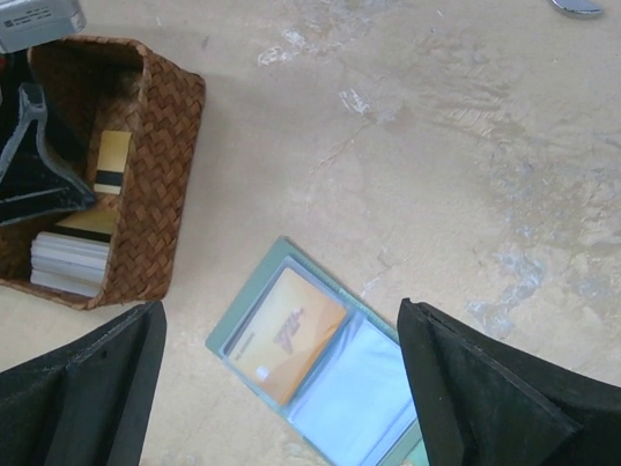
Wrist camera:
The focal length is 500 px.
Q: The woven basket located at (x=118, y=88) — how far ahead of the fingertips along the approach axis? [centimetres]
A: 31.0
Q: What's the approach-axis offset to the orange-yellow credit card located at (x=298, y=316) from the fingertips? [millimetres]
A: 124
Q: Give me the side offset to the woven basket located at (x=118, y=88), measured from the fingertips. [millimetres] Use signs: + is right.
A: -144
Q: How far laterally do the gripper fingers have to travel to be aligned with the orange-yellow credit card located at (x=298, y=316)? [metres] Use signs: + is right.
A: +0.011
